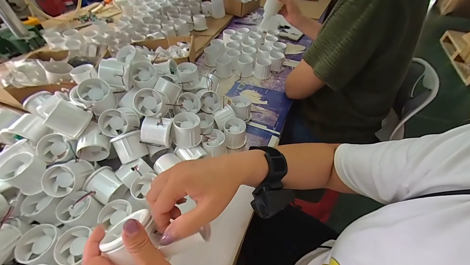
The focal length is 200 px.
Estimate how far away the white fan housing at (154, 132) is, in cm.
39.3
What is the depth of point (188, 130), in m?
0.383
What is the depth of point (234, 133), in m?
0.451
